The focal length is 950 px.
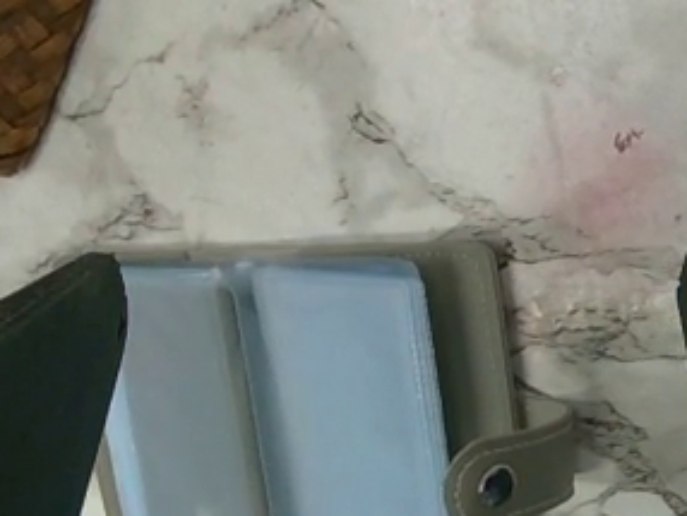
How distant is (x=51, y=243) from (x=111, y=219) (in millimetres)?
32

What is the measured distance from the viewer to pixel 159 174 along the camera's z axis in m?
0.29

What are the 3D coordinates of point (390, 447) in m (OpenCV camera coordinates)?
(0.012, 0.048, 0.247)

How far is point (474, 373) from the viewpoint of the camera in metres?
0.24

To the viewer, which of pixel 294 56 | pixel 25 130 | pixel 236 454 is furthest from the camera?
pixel 25 130

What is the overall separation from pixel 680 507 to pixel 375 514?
7.8cm

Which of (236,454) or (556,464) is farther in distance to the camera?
(236,454)

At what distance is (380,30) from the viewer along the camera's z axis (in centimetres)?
23.8

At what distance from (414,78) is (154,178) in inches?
3.88

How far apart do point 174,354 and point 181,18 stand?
0.328 feet

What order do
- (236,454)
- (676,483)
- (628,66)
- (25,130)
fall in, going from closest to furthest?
1. (628,66)
2. (676,483)
3. (236,454)
4. (25,130)

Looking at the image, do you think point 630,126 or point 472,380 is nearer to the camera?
point 630,126

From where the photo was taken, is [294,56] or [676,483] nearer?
[676,483]

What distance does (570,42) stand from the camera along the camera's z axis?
0.690 feet

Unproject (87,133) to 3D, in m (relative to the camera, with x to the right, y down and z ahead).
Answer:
(-0.081, -0.040, 0.307)

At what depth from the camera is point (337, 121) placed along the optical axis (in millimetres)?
253

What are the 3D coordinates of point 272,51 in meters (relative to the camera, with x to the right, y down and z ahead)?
(-0.019, -0.057, 0.259)

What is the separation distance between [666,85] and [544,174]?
0.04 meters

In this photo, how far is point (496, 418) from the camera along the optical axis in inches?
9.47

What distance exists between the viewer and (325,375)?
0.26m

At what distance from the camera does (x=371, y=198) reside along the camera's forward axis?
9.94 inches

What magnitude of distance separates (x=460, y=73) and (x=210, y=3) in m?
0.08

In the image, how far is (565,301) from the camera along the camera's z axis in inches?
8.97
